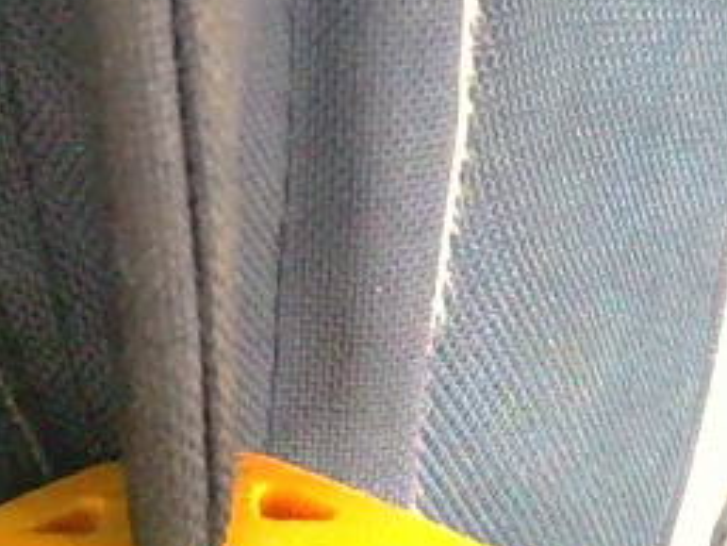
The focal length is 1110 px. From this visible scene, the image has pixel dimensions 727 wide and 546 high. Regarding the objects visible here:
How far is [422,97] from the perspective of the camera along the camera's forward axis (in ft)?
0.341

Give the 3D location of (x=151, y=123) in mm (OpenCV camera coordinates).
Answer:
(-14, -10, 71)

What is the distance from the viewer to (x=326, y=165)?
0.102 m

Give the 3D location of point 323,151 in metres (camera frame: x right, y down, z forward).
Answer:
(-0.004, -0.011, 0.102)

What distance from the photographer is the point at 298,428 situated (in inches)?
4.27

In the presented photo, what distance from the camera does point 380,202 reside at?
0.347ft

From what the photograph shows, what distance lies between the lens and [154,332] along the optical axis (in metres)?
0.074

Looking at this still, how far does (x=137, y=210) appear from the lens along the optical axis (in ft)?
0.237

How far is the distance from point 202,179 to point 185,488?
2.0cm

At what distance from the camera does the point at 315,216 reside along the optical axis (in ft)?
0.341

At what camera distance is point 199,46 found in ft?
0.238

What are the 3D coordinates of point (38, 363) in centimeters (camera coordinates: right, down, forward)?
(-2.7, 0.8, 9.1)

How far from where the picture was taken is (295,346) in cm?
10.7
